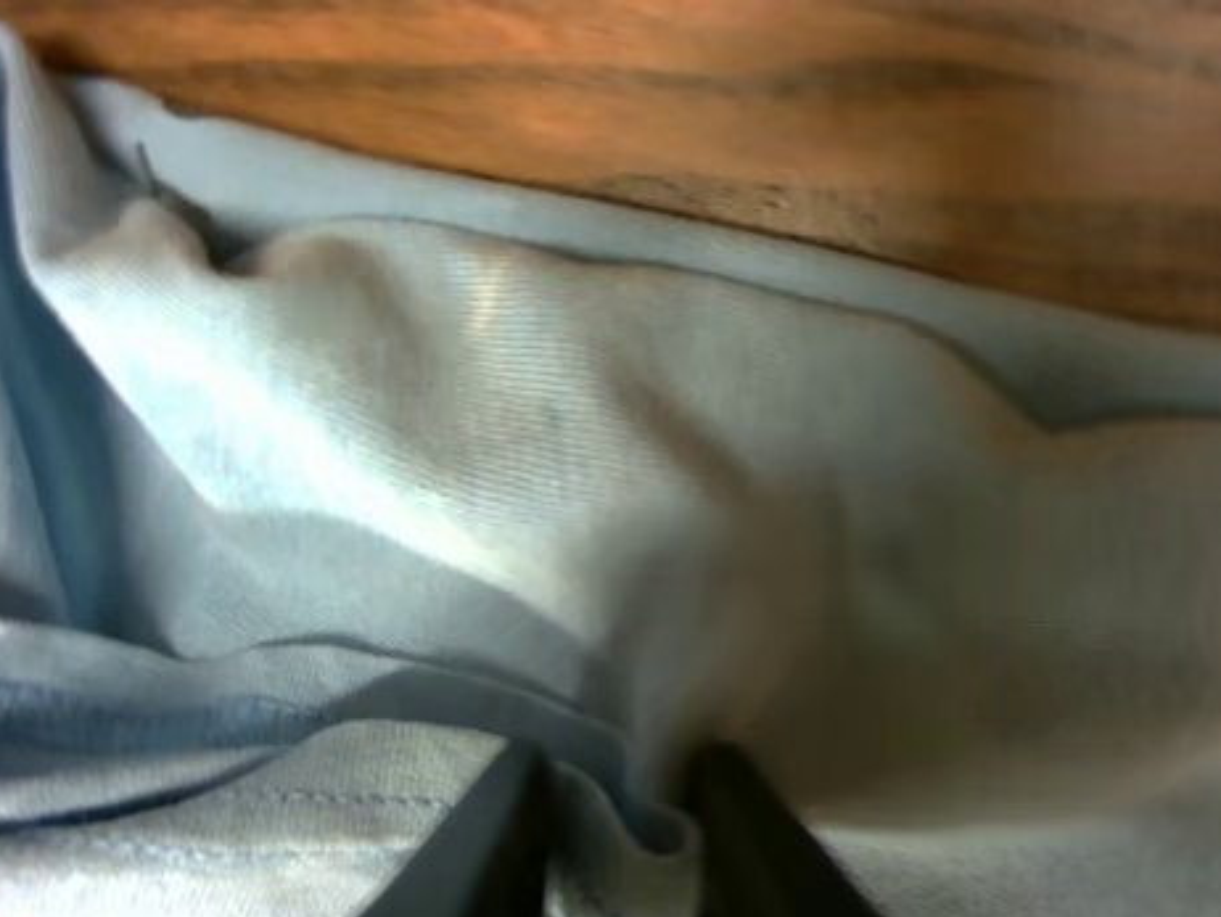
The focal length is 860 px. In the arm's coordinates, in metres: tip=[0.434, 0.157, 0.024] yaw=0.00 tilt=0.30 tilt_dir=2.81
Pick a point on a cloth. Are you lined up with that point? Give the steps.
Cloth: at (336, 463)
Going straight down, the gripper lands at: (616, 786)
Offset right in the image ≈ -0.038 m
Offset up in the image ≈ 0.031 m
Image right, in the arm's axes = (cos(yaw), sin(yaw)) = (cos(0.00), sin(0.00)) = (1.000, 0.000)
Image up, in the arm's axes = (-sin(yaw), cos(yaw)) = (0.000, 1.000)
Move = offset right × image right + offset up × image up = -0.038 × (1.000, 0.000) + 0.031 × (0.000, 1.000) = (-0.038, 0.031) m
New position = tip + move = (0.434, 0.157) + (-0.038, 0.031) = (0.396, 0.188) m
Distance to move = √((-0.038)² + 0.031²) = 0.049 m
Lined up (within 0.02 m)? 0.049 ≥ 0.02, so no
